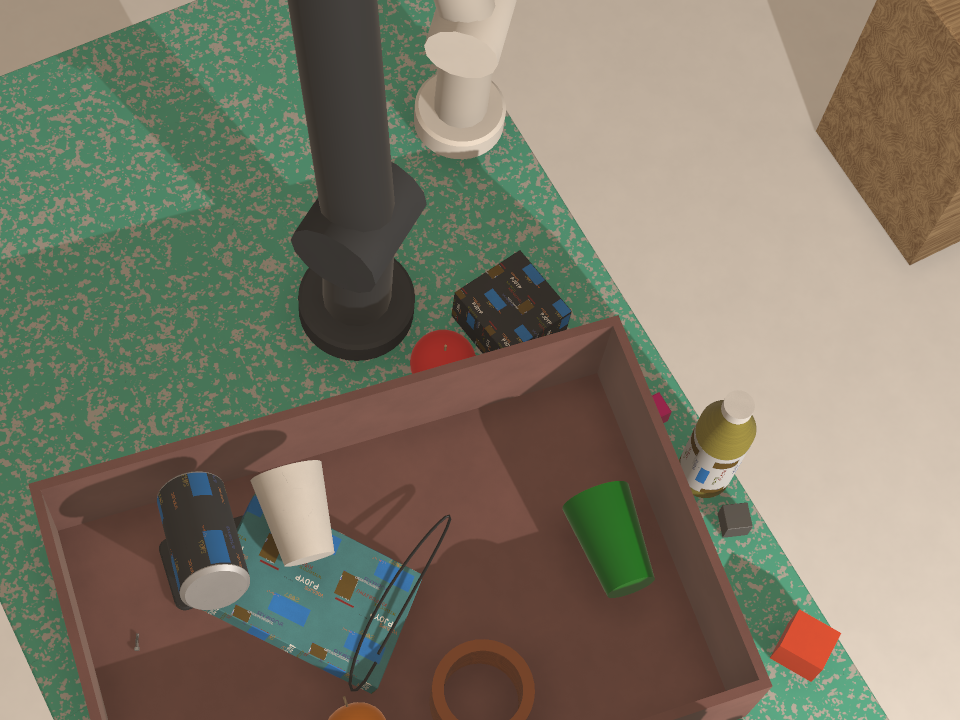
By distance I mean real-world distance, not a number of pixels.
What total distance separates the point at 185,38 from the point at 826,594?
1.326 metres

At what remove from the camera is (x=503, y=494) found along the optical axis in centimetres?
184.7

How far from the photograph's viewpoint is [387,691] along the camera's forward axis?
5.749 ft

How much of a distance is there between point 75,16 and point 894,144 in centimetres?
139.2

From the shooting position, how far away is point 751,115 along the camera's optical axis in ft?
10.157

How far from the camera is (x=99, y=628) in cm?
175.6

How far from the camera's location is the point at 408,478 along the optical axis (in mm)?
1846

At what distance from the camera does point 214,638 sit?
5.778 ft

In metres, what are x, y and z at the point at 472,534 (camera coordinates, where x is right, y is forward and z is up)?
(-0.008, 1.826, -0.177)

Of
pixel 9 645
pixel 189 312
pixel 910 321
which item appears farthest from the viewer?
pixel 910 321

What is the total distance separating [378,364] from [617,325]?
0.266 meters

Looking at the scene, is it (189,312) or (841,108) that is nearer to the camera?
(189,312)

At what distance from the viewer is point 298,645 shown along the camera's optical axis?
1.704 m

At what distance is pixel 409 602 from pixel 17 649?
1.057 m

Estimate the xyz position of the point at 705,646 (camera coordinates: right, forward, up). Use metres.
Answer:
(0.226, 1.796, -0.287)

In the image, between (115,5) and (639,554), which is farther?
(115,5)

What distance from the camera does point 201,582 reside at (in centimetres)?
164.4
